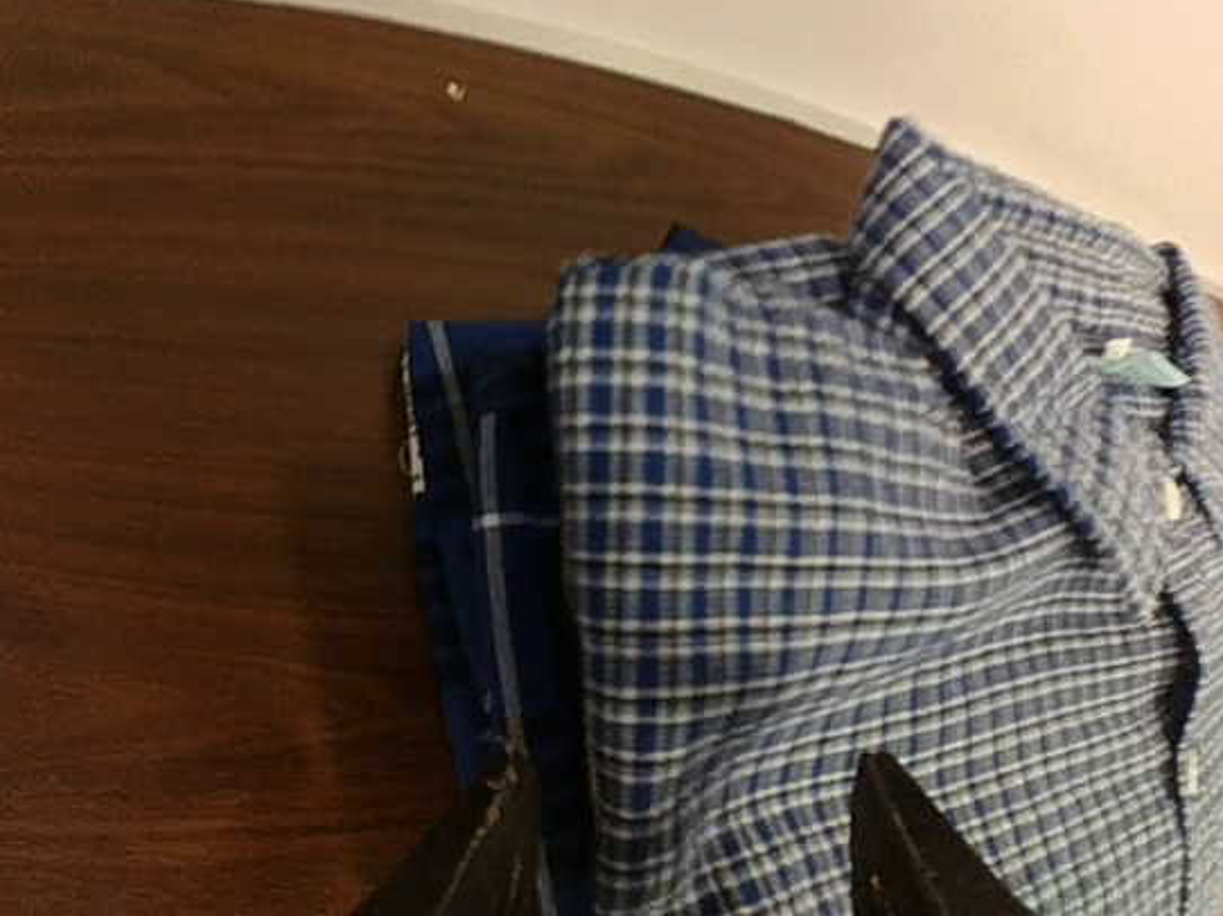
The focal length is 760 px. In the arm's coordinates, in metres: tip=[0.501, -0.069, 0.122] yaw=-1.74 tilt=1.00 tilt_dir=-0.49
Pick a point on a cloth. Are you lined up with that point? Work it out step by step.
Cloth: pixel (872, 520)
Going straight down, the gripper lands at: (679, 790)
Offset right in the picture ≈ 0.025 m
Offset up in the picture ≈ 0.041 m
Picture right, in the arm's axes = (cos(yaw), sin(yaw)) = (cos(-1.74), sin(-1.74)) = (-0.168, -0.986)
Picture up, in the arm's axes = (-sin(yaw), cos(yaw)) = (0.986, -0.168)
Move = offset right * picture right + offset up * picture up = 0.025 * (-0.168, -0.986) + 0.041 * (0.986, -0.168) = (0.036, -0.032) m
Goal = tip + move = (0.501, -0.069) + (0.036, -0.032) = (0.537, -0.101) m
Length of the move = sqrt(0.036^2 + (-0.032)^2) = 0.048 m
Lined up (within 0.02 m)? 0.048 >= 0.02, so no
